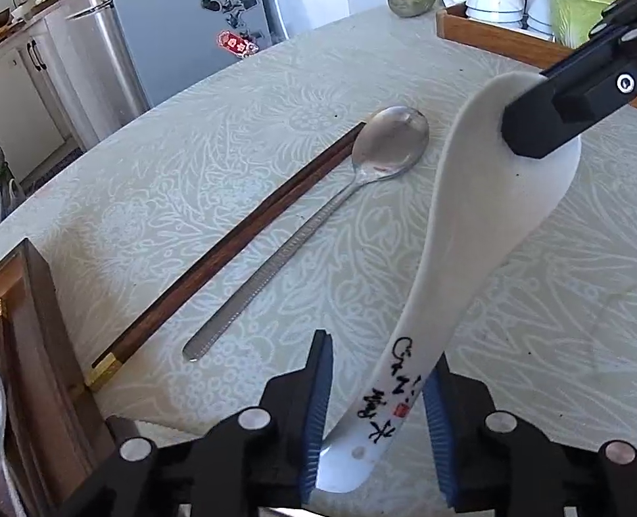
[request] Please tell me the depth of the dark wooden utensil box at (44, 306) as seen from the camera. I need it in centimetres. Round it. Tell me briefly.
[reply] Around 20cm.
[request] Report the depth difference of the light wooden tray at (517, 46) with respect to the white ceramic spoon at (484, 227). I need it in centimetres. Round it. Answer in a sentence.
[reply] The light wooden tray at (517, 46) sits 20cm further back.
[request] Depth estimate for the metal spoon at (388, 144), please. I need it in centimetres. Round it. Tell me briefly.
[reply] 22cm.
[request] Give me the depth of the round table at (609, 332). I need it in centimetres. Round it. Tell me briefly.
[reply] 14cm or so.
[request] How far off is the spot at pixel (295, 276) from whoever took this picture? I need it in centimetres. Round it. Answer in a sentence.
[reply] It's roughly 19cm from the lens.
[request] Which of the two, the spot at pixel (196, 368) or the spot at pixel (499, 153), is further from the camera? Tell me briefly.
[reply] Probably the spot at pixel (196, 368).
